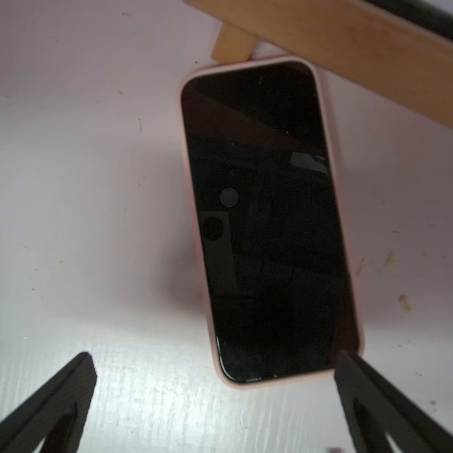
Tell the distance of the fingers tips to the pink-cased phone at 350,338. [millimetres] 78 mm
